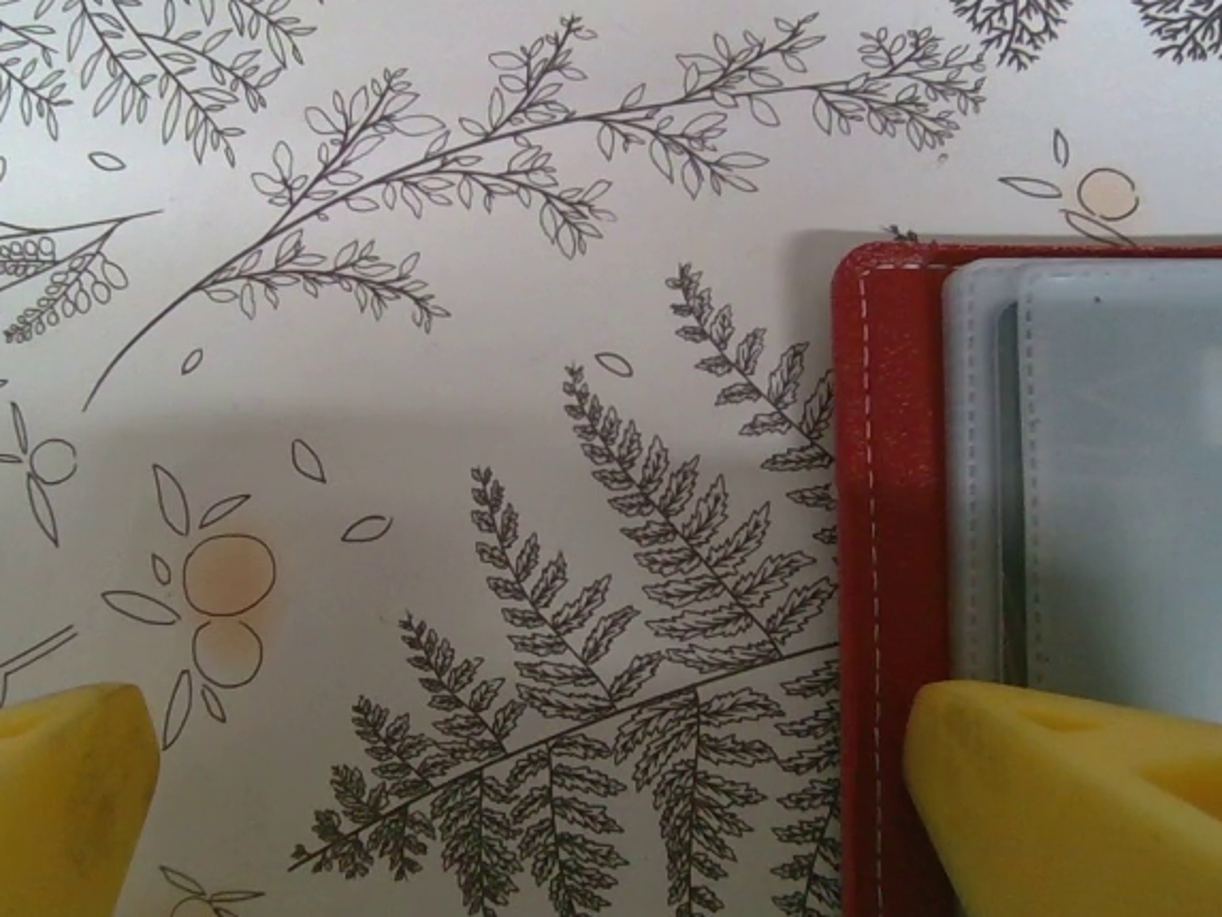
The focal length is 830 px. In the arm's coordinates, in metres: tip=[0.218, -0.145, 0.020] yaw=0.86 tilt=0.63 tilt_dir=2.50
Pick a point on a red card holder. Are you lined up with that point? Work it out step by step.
Red card holder: at (888, 284)
Spot straight below the gripper: (566, 702)
Gap right in the picture ≈ 0.041 m
Gap up in the picture ≈ 0.049 m
Picture right, in the arm's axes = (cos(yaw), sin(yaw)) = (cos(0.86), sin(0.86)) = (0.652, 0.758)
Picture up, in the arm's axes = (-sin(yaw), cos(yaw)) = (-0.758, 0.652)
Move = gap right × picture right + gap up × picture up = 0.041 × (0.652, 0.758) + 0.049 × (-0.758, 0.652) = (-0.010, 0.063) m
Target = tip + move = (0.218, -0.145) + (-0.010, 0.063) = (0.208, -0.082) m
Length of the move = √((-0.010)² + 0.063²) = 0.064 m
Lined up (within 0.02 m)? 0.064 ≥ 0.02, so no
